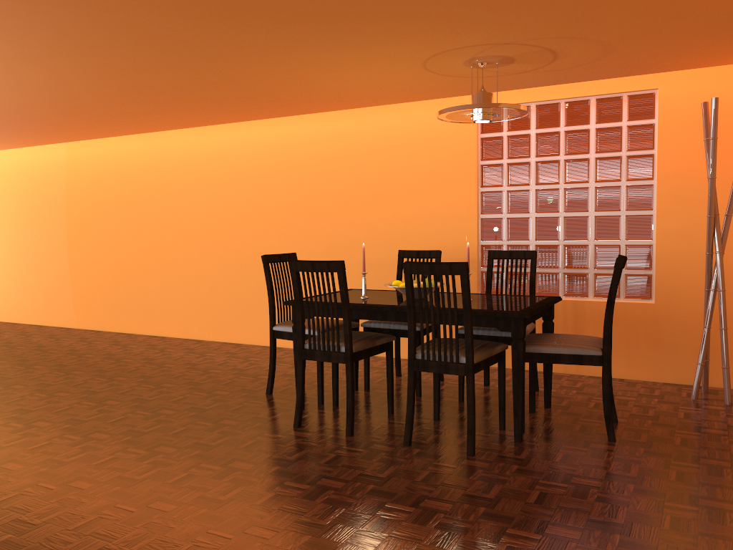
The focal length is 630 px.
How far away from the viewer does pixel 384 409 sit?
10.8ft

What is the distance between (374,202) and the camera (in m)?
4.57

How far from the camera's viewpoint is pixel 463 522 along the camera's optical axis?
2032mm

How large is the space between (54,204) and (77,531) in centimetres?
499

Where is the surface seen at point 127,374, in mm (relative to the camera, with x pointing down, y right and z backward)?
(659, -1581, -4191)

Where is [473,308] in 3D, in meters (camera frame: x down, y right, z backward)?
(0.15, 0.48, -2.85)

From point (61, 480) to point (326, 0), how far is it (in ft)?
6.62

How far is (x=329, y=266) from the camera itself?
283 cm

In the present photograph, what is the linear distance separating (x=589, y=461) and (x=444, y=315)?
813 mm

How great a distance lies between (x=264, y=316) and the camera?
5.12 metres

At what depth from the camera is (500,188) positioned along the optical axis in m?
4.16

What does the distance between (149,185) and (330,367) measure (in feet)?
8.37

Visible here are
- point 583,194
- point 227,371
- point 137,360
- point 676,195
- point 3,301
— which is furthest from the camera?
point 3,301

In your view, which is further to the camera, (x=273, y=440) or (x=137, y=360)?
(x=137, y=360)

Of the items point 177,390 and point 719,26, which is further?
point 177,390

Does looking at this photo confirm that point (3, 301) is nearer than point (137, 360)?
No

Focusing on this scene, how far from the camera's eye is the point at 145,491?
2312 millimetres

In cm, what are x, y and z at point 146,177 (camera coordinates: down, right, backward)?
(-86, -195, -563)

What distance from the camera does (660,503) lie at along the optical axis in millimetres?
2143

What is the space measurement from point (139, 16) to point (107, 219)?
13.1 feet

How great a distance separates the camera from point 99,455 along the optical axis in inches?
106

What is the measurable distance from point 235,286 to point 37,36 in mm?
2943

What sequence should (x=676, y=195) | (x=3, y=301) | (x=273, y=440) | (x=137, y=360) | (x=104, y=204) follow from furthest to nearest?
(x=3, y=301)
(x=104, y=204)
(x=137, y=360)
(x=676, y=195)
(x=273, y=440)
